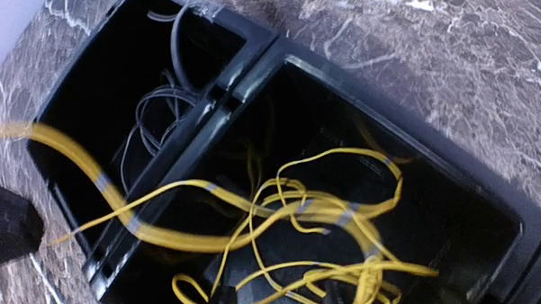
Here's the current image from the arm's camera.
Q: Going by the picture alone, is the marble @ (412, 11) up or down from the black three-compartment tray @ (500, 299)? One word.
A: up
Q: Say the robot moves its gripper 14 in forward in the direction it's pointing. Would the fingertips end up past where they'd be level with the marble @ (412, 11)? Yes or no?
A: Yes
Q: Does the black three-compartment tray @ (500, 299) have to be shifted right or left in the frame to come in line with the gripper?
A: left
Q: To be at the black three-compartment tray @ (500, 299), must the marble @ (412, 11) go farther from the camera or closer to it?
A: closer
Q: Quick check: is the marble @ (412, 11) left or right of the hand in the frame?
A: right
